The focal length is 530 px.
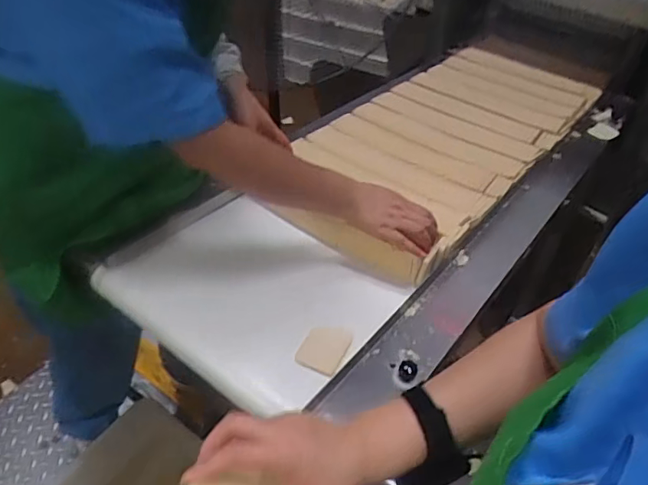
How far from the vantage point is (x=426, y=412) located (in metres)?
0.458

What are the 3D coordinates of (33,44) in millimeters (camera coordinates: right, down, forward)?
(-355, -242, 641)

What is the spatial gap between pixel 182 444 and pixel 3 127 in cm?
84.1

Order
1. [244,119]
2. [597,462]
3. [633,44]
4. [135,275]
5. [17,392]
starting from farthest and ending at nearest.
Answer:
[17,392], [633,44], [244,119], [135,275], [597,462]

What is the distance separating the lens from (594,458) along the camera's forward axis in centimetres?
24.7

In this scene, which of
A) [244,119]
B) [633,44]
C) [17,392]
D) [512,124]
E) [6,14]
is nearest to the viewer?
[6,14]

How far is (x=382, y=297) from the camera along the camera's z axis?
76.2 cm

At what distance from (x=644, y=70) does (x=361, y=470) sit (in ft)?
4.498

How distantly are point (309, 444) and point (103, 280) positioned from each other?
46.7cm

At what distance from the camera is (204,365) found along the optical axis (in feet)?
2.192

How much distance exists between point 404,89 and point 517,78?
38.7 cm

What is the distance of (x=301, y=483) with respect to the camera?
1.362 ft

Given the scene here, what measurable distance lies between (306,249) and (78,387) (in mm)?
668

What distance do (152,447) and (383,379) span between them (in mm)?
771

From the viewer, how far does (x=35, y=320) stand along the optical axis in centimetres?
95.9

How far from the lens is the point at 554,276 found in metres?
1.433

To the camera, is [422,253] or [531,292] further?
[531,292]

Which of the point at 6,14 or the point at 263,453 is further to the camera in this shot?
the point at 6,14

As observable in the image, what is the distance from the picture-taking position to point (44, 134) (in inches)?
25.76

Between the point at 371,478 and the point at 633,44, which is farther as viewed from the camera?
the point at 633,44

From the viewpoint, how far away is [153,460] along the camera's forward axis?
121.1 centimetres

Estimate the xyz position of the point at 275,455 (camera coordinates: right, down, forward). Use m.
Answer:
(-0.039, 0.170, 0.419)

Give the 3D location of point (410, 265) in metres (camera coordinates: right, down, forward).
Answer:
(0.132, 0.035, 0.797)
